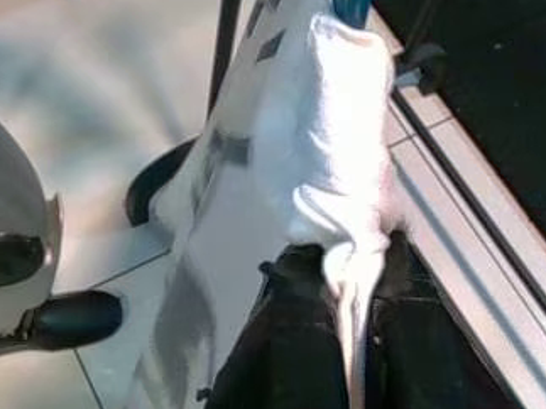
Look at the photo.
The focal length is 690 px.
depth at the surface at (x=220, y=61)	671 millimetres
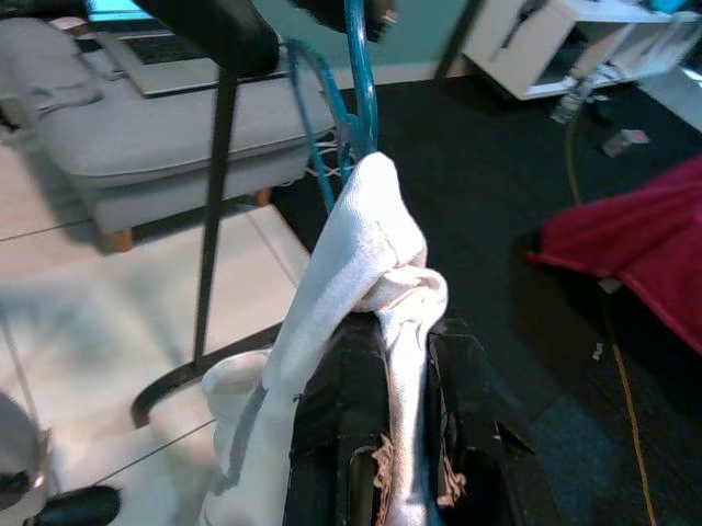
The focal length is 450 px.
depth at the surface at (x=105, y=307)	909 millimetres
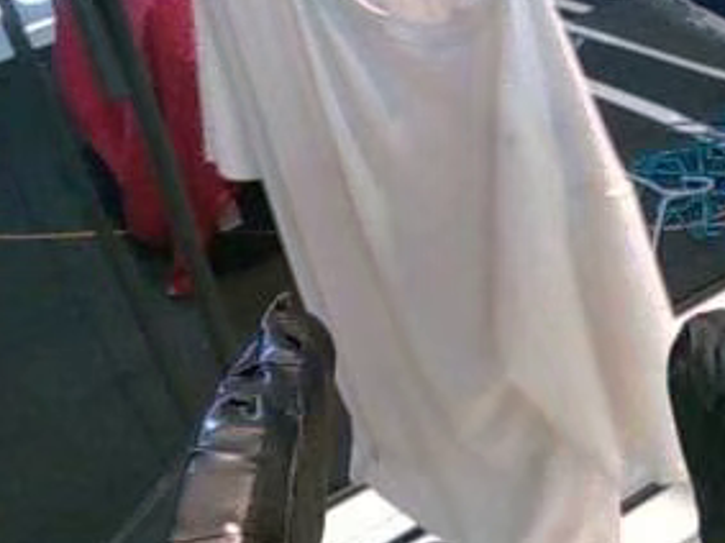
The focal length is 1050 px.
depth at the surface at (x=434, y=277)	790 millimetres
